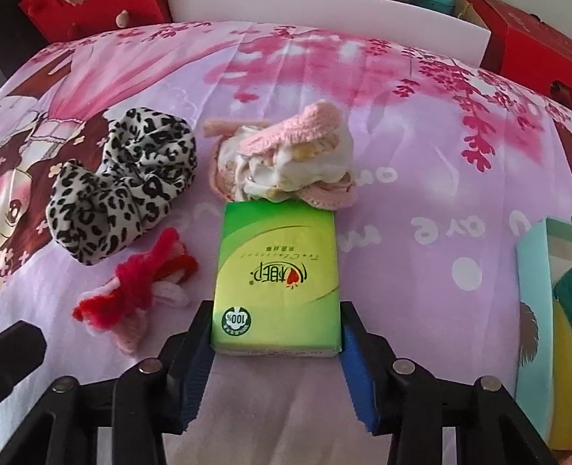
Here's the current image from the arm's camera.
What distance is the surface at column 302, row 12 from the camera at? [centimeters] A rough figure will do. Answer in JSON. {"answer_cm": 28}
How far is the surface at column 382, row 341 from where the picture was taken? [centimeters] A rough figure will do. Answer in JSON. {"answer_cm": 9}
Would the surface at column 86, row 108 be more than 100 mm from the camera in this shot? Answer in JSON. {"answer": true}
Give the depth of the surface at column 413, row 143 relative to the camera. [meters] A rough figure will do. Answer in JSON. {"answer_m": 0.18}
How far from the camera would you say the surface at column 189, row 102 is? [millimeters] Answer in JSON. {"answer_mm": 201}
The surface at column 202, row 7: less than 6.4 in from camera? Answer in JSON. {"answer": false}
